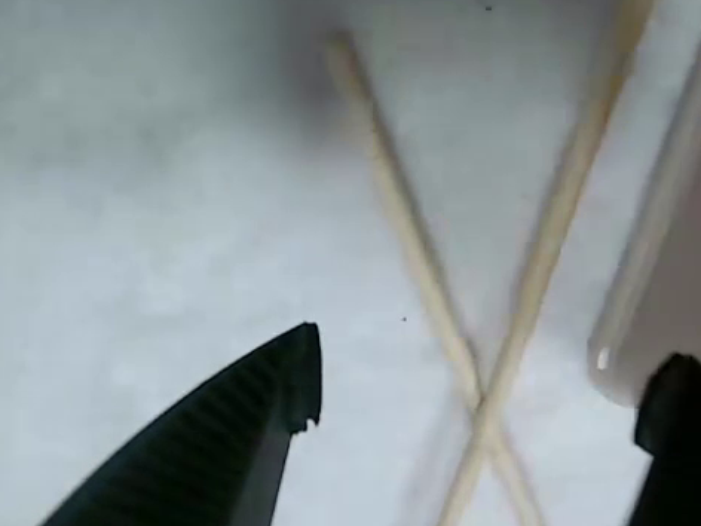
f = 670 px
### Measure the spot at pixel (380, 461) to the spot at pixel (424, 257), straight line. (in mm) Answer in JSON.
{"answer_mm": 63}

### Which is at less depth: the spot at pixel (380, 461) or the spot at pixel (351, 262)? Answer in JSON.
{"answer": "spot at pixel (351, 262)"}

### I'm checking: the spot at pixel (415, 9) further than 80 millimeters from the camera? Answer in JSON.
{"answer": true}

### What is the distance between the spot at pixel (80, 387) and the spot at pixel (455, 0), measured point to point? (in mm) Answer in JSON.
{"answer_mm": 126}

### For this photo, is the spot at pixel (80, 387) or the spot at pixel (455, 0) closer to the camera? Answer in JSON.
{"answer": "spot at pixel (455, 0)"}

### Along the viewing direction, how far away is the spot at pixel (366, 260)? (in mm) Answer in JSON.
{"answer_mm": 162}

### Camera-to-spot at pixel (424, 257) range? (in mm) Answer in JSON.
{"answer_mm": 163}

